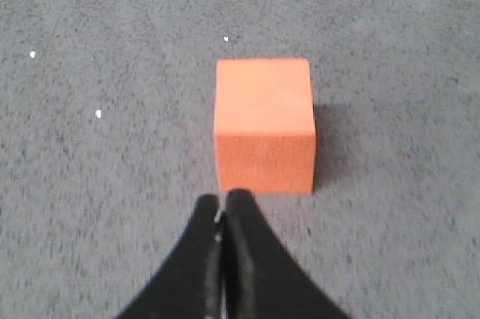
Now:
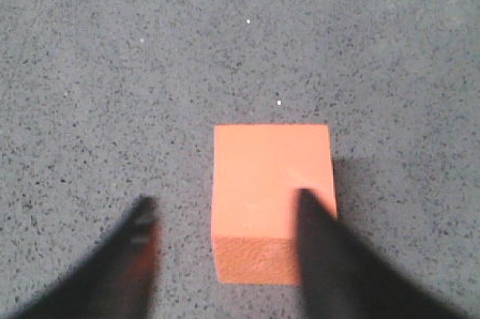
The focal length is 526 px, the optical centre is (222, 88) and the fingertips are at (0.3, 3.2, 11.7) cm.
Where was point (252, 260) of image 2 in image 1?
[247, 161]
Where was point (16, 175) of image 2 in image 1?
[51, 117]
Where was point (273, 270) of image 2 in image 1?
[264, 174]
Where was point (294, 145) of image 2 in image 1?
[281, 74]
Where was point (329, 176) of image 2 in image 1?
[309, 94]
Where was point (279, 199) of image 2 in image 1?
[269, 110]
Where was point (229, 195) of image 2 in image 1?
[228, 107]
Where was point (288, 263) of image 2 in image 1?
[276, 167]
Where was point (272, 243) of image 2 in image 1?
[262, 142]
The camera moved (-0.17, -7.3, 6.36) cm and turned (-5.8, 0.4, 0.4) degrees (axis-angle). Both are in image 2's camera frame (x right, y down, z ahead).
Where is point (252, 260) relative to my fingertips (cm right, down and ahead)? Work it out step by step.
Match in image 1: (247, 161)
Lens distortion: small
With the camera's turn undone = (247, 161) rotated by (5.8, -0.4, -0.4) degrees = (243, 107)
Shift in y = 107 - 260 = -153 px
Pixels from centre = 107 - 88 = 19 px
Depth = (focal length · move down - pixels from centre · move ahead) / shift = (526 · (-7.3) - 19 · 6.36) / (-153) = (-3839.8 - 120.84) / (-153) = -3960.64 / (-153) = 25.9 cm
Right of the camera = (x - centre x) · depth / focal length = (252 - 222) · 25.9 / 526 = 1.5 cm
Down from the camera = (y - centre y) · depth / focal length = (260 - 88) · 25.9 / 526 = 8.5 cm
From the fingertips = (right, down, depth) - fingertips = (1.5, 8.5, 25.9) - (0.3, 3.2, 11.7) = (1.2, 5.3, 14.2) cm
Would closing now pinch that exact spot? no
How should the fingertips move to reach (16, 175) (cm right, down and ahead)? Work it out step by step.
Match in image 1: (51, 117)
Lens distortion: small
With the camera's turn undone = (51, 117) rotated by (5.8, -0.4, -0.4) degrees = (47, 65)
Shift in y = 65 - 175 = -110 px
Pixels from centre = 65 - 88 = -23 px
Depth = (focal length · move down - pixels from centre · move ahead) / shift = (526 · (-7.3) - (-23) · 6.36) / (-110) = (-3839.8 - (-146.28)) / (-110) = -3693.52 / (-110) = 33.6 cm
Right of the camera = (x - centre x) · depth / focal length = (16 - 222) · 33.6 / 526 = -13.2 cm
Down from the camera = (y - centre y) · depth / focal length = (175 - 88) · 33.6 / 526 = 5.6 cm
From the fingertips = (right, down, depth) - fingertips = (-13.2, 5.6, 33.6) - (0.3, 3.2, 11.7) = (-13.5, 2.4, 21.9) cm
Would closing now pinch that exact spot? no
